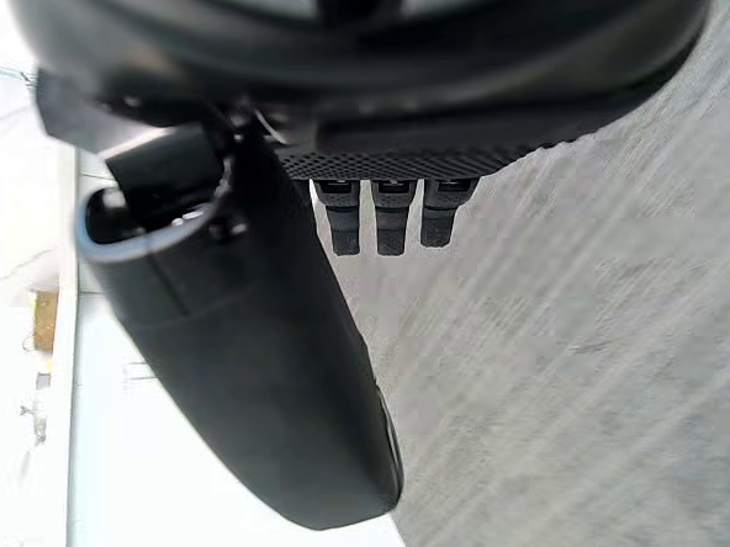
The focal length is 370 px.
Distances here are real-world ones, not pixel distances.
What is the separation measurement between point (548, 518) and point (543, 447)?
0.12 meters

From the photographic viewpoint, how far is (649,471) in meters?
0.55

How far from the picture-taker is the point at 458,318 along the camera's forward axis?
0.85 meters

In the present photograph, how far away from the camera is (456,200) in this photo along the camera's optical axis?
0.460 feet

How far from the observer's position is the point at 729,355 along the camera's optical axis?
48.6cm

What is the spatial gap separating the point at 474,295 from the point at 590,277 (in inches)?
9.36

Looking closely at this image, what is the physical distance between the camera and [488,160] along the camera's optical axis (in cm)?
8.3

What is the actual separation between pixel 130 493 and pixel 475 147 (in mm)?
1067

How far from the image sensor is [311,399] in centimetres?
6.0

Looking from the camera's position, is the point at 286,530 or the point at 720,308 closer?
the point at 720,308

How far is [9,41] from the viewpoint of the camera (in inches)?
45.23

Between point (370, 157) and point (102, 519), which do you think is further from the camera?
point (102, 519)

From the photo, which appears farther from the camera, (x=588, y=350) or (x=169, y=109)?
(x=588, y=350)

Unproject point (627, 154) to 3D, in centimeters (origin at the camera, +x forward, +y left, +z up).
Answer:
(60.3, -42.0, 19.1)

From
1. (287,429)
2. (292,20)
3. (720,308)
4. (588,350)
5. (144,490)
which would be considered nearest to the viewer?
(292,20)

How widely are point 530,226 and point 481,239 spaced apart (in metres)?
0.11

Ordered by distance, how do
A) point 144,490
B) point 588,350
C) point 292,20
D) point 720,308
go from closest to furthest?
point 292,20, point 720,308, point 588,350, point 144,490

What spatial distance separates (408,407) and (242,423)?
0.97 meters

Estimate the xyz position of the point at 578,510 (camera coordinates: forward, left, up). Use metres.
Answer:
(0.624, -0.364, -0.405)

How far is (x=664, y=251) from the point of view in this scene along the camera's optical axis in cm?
55.4

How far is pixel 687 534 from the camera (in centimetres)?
50.5

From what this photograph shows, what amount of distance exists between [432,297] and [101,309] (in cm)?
104.8

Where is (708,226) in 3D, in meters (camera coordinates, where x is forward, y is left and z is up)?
(0.514, -0.475, 0.066)
